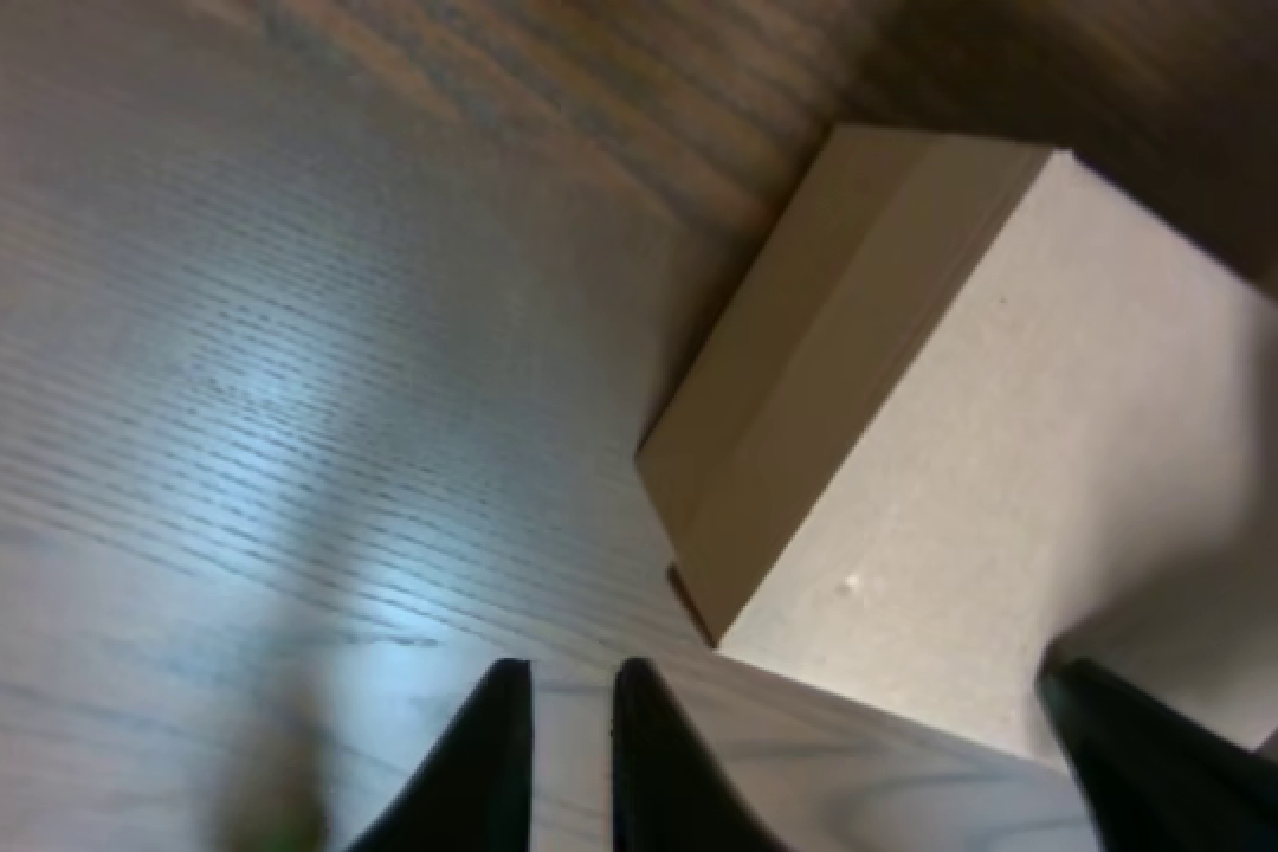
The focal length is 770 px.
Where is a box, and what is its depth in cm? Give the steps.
Pixel: (978, 453)
Endpoints: (925, 723), (1109, 188)
Span in pixels = sqrt((1109 - 925)^2 + (723 - 188)^2) = 566 px
True span ≈ 14.3 cm
Depth = focal length * true span / span in pixels = 770 * 14.3 / 566 = 19.5 cm
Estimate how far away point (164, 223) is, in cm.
22.7
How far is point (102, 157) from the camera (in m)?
0.218
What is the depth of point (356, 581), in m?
0.286
